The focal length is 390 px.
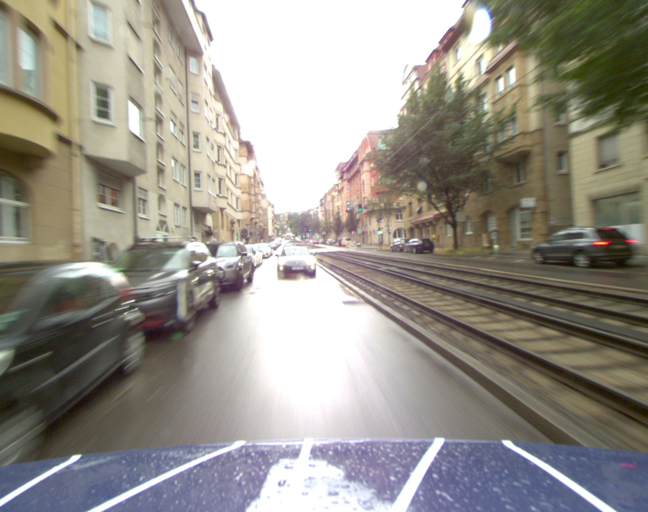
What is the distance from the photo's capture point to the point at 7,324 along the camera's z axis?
333 cm

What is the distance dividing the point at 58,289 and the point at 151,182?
16168 millimetres

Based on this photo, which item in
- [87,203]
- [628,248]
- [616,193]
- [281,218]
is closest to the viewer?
[87,203]

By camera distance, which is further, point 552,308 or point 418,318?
point 552,308

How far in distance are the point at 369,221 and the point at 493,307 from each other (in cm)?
7037

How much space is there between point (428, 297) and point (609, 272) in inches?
339

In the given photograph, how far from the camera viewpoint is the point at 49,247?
10152 millimetres

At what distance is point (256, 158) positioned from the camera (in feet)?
252

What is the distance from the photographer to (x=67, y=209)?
36.2 feet

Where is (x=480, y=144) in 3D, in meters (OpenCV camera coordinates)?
(9.46, -6.81, 23.89)

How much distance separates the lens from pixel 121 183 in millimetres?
14795

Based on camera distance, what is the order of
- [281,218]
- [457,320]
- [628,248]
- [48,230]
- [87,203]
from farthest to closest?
[281,218] > [628,248] > [87,203] > [48,230] > [457,320]

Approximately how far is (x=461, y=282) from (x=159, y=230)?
52.8 feet

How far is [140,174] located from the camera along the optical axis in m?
14.7

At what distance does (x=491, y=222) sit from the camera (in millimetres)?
32722

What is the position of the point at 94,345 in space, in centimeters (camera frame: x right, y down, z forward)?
(-228, 88, 377)

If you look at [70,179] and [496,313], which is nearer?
[496,313]

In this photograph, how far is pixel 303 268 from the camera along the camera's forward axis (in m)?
16.8

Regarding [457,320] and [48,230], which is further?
[48,230]

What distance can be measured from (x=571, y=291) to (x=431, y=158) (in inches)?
674

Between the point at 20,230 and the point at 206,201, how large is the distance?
1759 cm

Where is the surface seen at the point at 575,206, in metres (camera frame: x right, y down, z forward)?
(16.28, -3.27, 25.81)

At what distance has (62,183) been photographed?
35.5ft
